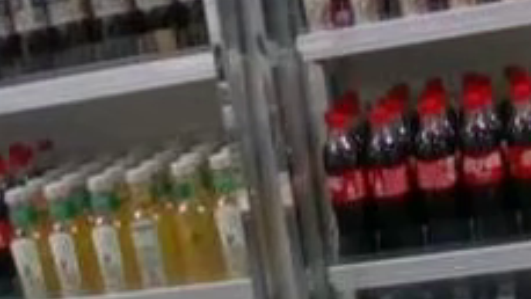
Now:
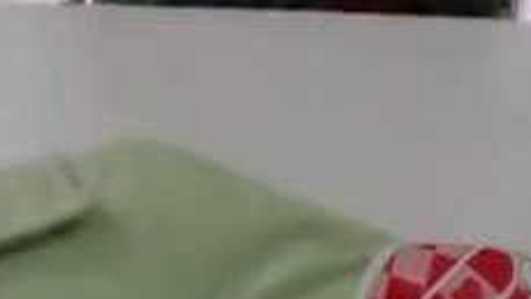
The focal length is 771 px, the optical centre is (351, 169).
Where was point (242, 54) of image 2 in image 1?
out of view
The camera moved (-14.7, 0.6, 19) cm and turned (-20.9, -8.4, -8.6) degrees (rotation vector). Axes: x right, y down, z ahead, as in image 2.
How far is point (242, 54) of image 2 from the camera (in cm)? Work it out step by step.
Same point in image 1: out of view, so can't triangulate
Depth by eye ~ 50.0 cm
